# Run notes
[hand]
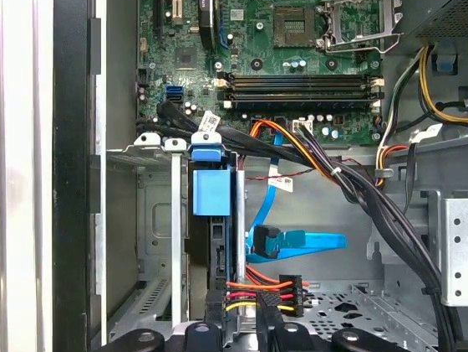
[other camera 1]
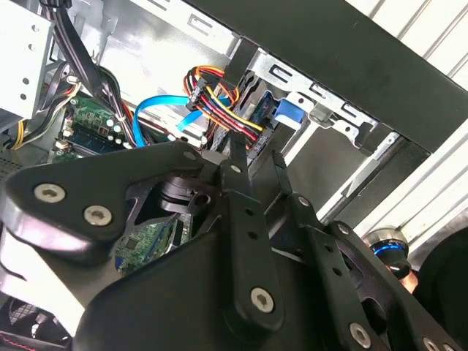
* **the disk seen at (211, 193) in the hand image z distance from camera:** 7.5 inches
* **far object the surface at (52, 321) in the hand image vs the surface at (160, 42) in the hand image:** the surface at (160, 42) in the hand image
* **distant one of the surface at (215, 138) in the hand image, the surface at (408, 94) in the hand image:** the surface at (408, 94) in the hand image
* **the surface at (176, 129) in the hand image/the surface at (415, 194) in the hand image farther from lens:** the surface at (415, 194) in the hand image
